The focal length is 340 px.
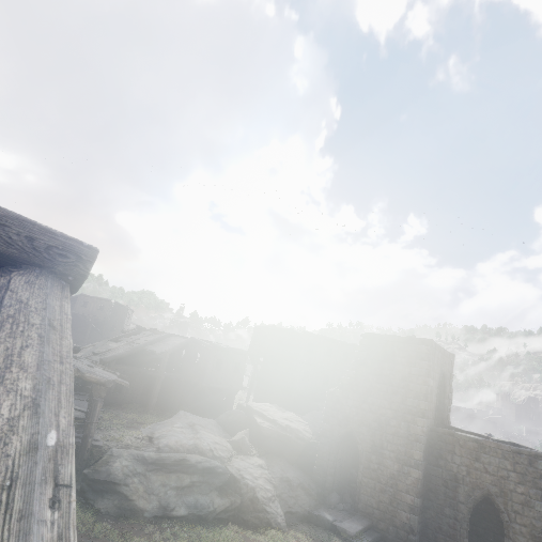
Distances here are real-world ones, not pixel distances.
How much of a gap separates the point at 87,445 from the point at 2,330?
1554 cm

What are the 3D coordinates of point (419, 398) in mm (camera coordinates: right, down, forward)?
(8033, 6926, 17918)

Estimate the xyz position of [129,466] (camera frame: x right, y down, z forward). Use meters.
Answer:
(-5.63, 7.95, 13.93)

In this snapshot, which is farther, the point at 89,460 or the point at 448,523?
the point at 448,523

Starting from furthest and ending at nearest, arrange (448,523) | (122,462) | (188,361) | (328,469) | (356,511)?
(188,361) → (328,469) → (356,511) → (448,523) → (122,462)

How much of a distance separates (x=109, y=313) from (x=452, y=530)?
172 feet

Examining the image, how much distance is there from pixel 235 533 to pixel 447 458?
11.3m

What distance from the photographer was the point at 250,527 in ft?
48.0

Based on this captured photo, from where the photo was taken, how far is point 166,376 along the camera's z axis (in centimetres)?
2635

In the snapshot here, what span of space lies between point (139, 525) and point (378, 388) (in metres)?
13.3

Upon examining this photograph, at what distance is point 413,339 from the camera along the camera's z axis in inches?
754

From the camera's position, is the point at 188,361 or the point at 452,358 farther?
the point at 188,361

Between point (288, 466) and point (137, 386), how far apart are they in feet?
45.0

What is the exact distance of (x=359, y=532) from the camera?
16.2 m

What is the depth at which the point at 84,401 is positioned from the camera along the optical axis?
2256cm

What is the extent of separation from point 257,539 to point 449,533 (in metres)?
9.87

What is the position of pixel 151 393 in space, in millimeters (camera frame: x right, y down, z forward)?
(-9509, 10013, 27757)

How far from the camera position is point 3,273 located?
235cm

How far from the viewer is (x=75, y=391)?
2453 cm

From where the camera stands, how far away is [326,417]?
2076cm

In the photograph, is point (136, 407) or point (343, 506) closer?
point (343, 506)

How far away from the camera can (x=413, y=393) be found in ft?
59.7

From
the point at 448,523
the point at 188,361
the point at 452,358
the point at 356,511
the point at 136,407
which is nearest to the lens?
the point at 448,523
